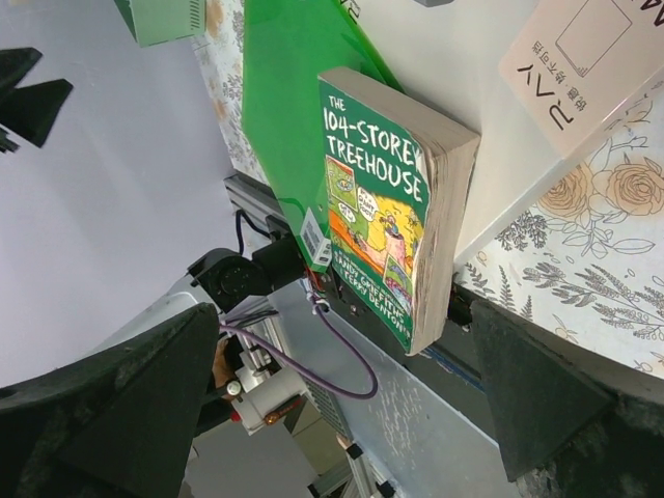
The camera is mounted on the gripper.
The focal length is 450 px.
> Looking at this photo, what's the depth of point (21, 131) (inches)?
19.3 in from the camera.
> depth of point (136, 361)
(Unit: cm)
Somewhere near 9.4 cm.
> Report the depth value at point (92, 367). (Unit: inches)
About 3.6 in from the camera.
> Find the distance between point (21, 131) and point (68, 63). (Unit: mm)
Just about 265 mm.
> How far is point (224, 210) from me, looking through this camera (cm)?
Point (224, 210) sits about 90.1 cm away.
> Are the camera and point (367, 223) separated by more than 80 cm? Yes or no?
No.
